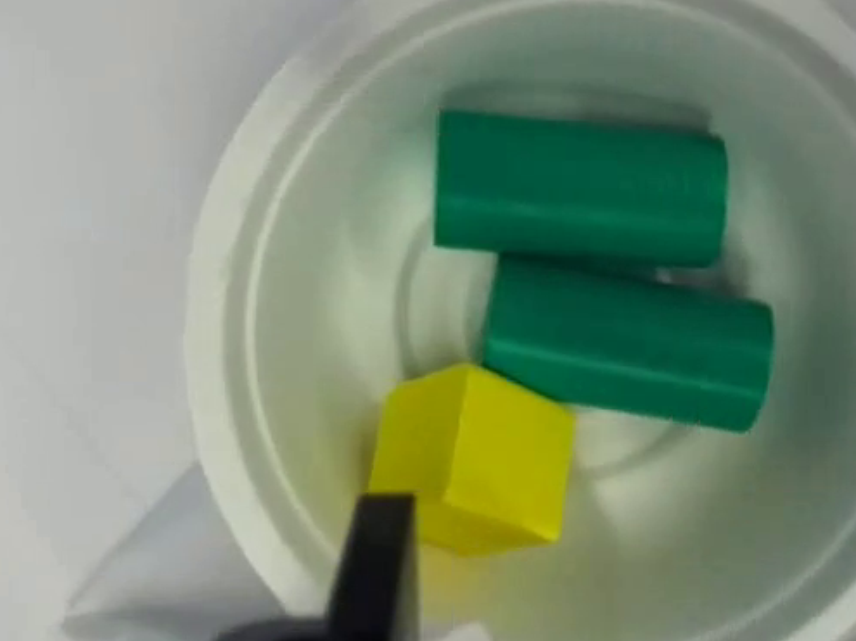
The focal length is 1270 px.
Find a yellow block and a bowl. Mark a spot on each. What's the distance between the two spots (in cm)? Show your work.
Yellow block: pixel (476, 463), depth ~ 25.6 cm
Bowl: pixel (844, 197), depth ~ 26.6 cm
Gap in the image plane ~ 9.5 cm
Depth gap = 26.6 - 25.6 = 1.0 cm
Straight-line distance = sqrt(gap in the image plane**2 + depth gap**2) = sqrt(9.5**2 + 1.0**2) = 9.6 cm
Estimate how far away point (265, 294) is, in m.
0.250
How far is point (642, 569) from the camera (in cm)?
29.1
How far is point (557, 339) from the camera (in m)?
0.269
